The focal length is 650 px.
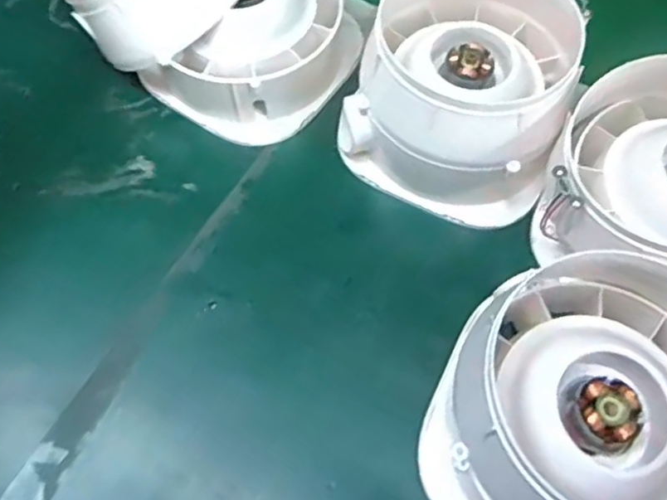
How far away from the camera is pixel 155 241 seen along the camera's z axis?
0.397 meters

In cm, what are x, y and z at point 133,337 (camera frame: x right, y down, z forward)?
(-11.0, 4.5, 37.2)

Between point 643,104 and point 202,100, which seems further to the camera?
point 202,100

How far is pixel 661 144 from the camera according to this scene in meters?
0.345

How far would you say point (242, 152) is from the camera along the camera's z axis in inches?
16.58

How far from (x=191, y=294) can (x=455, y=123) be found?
0.179 metres

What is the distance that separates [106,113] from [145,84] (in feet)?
0.107

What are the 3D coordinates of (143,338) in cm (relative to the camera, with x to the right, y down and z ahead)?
(-10.4, 4.6, 37.2)

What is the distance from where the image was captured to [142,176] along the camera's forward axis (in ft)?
1.363

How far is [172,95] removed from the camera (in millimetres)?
433

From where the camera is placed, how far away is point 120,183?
412 mm

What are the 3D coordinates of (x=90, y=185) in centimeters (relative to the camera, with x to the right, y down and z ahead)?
(-15.2, -4.3, 41.1)

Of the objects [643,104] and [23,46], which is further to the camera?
[23,46]

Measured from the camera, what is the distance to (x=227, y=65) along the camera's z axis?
0.396m

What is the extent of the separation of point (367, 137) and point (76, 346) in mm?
201

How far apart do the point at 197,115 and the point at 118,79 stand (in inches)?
2.61

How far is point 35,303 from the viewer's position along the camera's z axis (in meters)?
0.376

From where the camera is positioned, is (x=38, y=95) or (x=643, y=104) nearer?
(x=643, y=104)

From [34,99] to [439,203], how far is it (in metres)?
0.281

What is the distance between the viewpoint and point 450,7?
40.4 cm

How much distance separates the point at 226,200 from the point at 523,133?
0.185m
